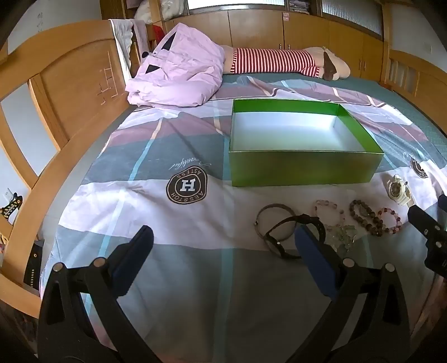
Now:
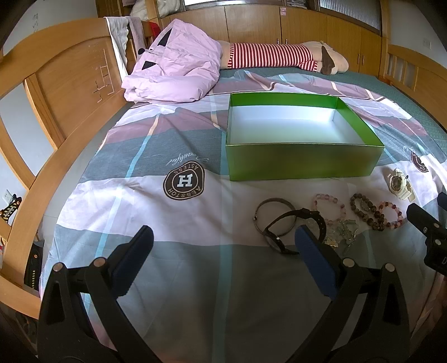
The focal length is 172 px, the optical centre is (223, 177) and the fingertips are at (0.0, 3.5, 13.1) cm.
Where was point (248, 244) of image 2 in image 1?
[249, 248]
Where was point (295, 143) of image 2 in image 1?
[296, 151]
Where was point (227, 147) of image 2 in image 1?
[230, 154]
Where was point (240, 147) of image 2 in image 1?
[243, 153]
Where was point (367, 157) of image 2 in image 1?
[367, 163]
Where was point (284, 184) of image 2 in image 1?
[285, 190]
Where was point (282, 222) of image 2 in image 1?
[283, 227]
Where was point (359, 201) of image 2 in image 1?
[358, 207]
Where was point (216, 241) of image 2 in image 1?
[218, 245]
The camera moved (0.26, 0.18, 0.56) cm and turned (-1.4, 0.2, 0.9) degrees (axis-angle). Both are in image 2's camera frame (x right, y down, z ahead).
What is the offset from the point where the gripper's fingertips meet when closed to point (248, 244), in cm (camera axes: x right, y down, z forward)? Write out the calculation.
Same point in image 1: (249, 248)
Lens distortion: small
Without the rotation = (249, 248) rotated by (1.4, -0.2, -0.9) degrees = (249, 243)
Parallax in x = 249 - 248 = 1 px, too small to triangulate
Depth by eye ≈ 20.2 cm
Right of the camera ≈ 3.1 cm
Down from the camera ≈ 8.3 cm
From the fingertips = (right, down, depth) - fingertips = (3.1, 8.3, 20.2) - (0.0, 3.5, 13.1) = (3.1, 4.8, 7.1) cm
Would closing now pinch that exact spot? no
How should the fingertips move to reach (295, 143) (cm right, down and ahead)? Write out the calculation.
Same point in image 1: (296, 151)
Lens distortion: small
Without the rotation = (296, 151) rotated by (1.4, -0.2, -0.9) degrees = (295, 146)
Parallax in y = 146 - 143 = 3 px, too small to triangulate
Depth by eye ≈ 21.1 cm
Right of the camera ≈ 9.5 cm
Down from the camera ≈ -4.5 cm
From the fingertips = (right, down, depth) - fingertips = (9.5, -4.5, 21.1) - (0.0, 3.5, 13.1) = (9.5, -8.0, 8.0) cm
Would closing now pinch that exact spot? no
